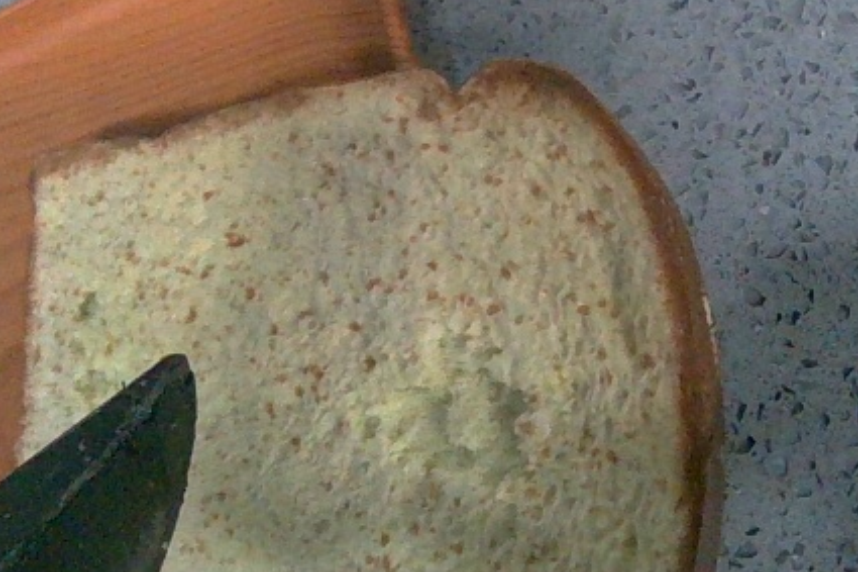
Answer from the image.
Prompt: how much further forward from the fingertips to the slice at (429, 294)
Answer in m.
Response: Around 0.023m.

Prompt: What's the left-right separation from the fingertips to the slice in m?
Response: 0.013m to the left.

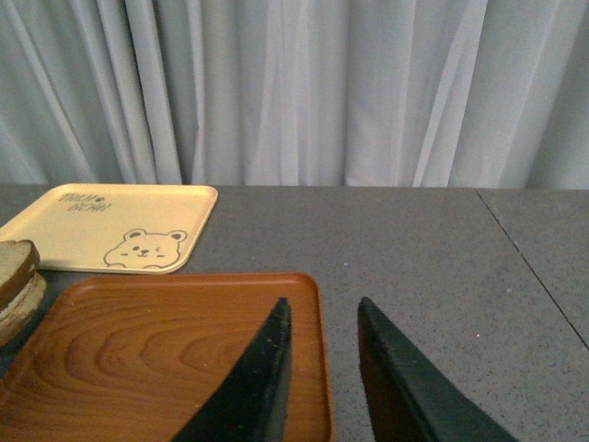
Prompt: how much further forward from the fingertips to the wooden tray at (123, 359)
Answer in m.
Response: Around 0.173m.

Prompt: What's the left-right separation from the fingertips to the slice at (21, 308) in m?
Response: 0.279m to the left.

